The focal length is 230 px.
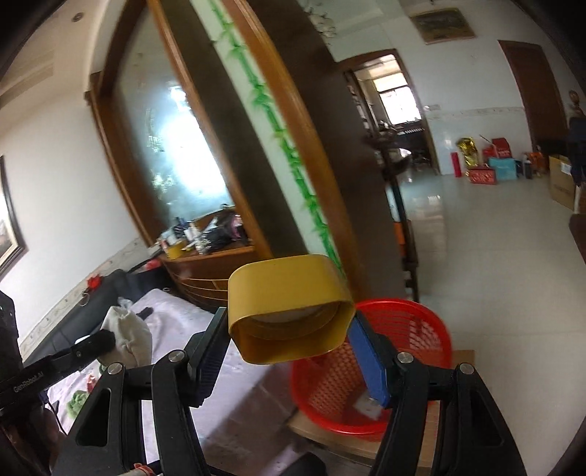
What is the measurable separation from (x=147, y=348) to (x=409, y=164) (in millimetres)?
1914

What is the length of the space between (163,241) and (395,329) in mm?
1239

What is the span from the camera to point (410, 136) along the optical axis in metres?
3.280

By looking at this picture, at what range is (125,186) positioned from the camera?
1261 millimetres

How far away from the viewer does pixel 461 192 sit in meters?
2.222

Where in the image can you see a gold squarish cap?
(289, 311)

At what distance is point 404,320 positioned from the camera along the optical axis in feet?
0.979

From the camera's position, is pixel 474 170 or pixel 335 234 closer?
pixel 335 234

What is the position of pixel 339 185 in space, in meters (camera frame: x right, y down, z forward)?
(0.090, -0.123, 0.387)

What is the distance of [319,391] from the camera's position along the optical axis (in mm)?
302

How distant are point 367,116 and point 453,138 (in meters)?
1.566

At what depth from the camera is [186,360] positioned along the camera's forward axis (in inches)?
3.01

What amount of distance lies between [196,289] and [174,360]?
1039 millimetres

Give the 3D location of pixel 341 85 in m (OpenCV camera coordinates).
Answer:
(0.135, -0.439, 0.454)

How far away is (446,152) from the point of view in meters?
2.695

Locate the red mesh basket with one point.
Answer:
(414, 330)

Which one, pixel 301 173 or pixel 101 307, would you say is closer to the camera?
pixel 301 173

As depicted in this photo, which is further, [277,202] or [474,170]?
[474,170]

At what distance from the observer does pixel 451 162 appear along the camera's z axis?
2.726 metres
